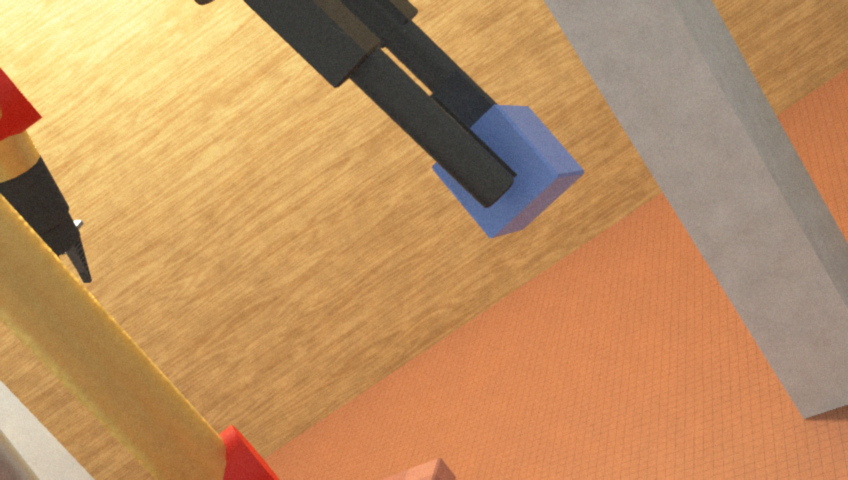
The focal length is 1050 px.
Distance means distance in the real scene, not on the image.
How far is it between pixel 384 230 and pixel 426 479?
2424mm

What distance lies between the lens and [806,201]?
2.143m

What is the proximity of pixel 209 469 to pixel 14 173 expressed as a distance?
0.417 m

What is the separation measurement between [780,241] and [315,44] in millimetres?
1764

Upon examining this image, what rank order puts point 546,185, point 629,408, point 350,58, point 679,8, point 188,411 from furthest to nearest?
point 629,408 → point 679,8 → point 188,411 → point 546,185 → point 350,58

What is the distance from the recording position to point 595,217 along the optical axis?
3.444 meters

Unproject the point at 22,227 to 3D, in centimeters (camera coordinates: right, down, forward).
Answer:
(-31.6, -1.0, 82.8)

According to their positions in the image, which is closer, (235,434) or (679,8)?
(235,434)

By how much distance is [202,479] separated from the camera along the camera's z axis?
0.936 m

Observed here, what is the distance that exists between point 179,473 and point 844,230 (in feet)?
7.053

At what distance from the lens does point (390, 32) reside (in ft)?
1.411

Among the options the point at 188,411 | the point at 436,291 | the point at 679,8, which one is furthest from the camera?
the point at 436,291

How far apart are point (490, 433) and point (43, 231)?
6.136 ft

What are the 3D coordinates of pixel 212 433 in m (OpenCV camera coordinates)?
(-0.191, 0.175, 0.952)

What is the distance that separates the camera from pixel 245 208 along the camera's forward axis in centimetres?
330.5

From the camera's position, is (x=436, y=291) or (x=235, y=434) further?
(x=436, y=291)

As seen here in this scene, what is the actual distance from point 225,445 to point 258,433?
104.78 inches

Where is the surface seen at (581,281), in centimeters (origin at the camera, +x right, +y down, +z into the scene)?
(48.9, 12.9, 326.6)

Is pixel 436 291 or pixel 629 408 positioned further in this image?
pixel 436 291

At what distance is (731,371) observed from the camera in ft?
8.035

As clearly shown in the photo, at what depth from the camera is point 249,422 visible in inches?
139.39

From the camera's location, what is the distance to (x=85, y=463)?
3.522 m

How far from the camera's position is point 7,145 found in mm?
1115
